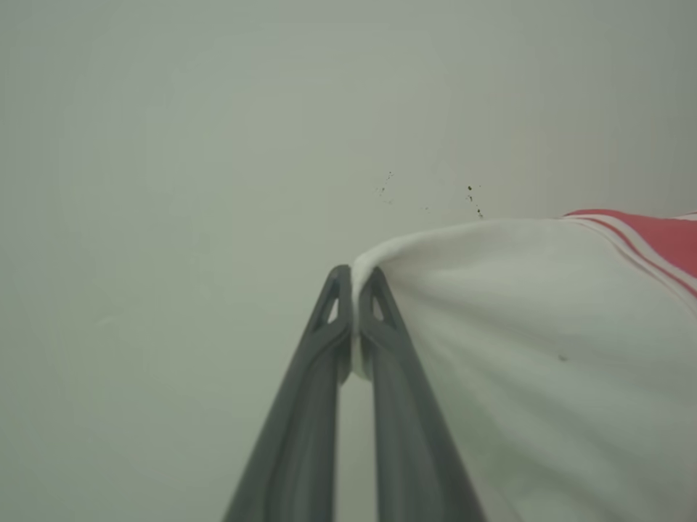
[INFO] depth to the plain pale wall at (124, 144): 40 cm
[INFO] the plain pale wall at (124, 144) ↔ the point at (104, 289) distance: 16 cm
[INFO] est. distance the point at (98, 191) to the point at (233, 80): 20 cm
[INFO] the point at (102, 196) camera distance: 40 cm
